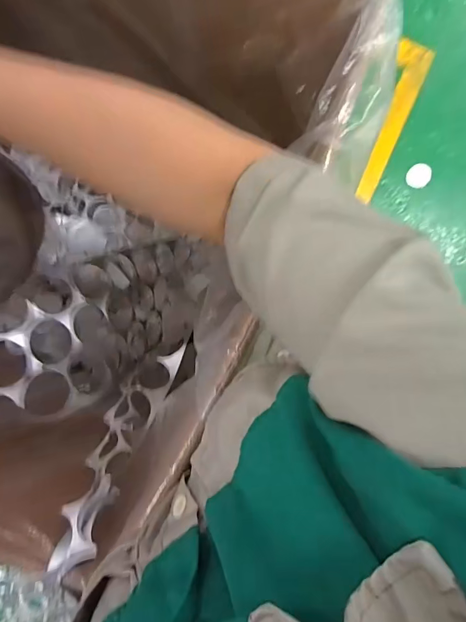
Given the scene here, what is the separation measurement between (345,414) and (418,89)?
1112 mm

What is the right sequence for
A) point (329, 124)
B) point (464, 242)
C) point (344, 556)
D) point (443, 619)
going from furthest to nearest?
point (464, 242), point (329, 124), point (344, 556), point (443, 619)

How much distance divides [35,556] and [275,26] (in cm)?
51.9

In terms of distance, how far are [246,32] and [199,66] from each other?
0.070 meters

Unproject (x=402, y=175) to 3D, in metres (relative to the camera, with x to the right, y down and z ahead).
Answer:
(0.438, -0.345, 0.999)

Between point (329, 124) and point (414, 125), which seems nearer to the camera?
point (329, 124)

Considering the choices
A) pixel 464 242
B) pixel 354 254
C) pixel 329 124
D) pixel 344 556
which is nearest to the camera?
pixel 344 556

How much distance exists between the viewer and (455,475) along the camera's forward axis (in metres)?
0.117

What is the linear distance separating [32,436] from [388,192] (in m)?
0.962

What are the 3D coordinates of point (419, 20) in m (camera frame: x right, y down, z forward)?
(0.451, -0.697, 0.956)

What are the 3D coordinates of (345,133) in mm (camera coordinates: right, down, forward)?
(83, -129, 286)

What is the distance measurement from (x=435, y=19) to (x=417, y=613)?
1222 millimetres

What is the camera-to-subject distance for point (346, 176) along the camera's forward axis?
0.960ft

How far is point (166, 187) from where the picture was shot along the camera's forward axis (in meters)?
0.266

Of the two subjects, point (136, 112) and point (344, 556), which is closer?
point (344, 556)

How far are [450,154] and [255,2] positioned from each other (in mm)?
864

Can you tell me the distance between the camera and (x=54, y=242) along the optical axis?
72.8cm

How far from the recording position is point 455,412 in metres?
0.125

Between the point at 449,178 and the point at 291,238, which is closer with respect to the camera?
the point at 291,238

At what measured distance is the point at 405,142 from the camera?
1.024 m

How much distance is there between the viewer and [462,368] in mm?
133

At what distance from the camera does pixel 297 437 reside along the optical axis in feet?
0.582

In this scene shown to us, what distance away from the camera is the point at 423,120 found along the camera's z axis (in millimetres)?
999
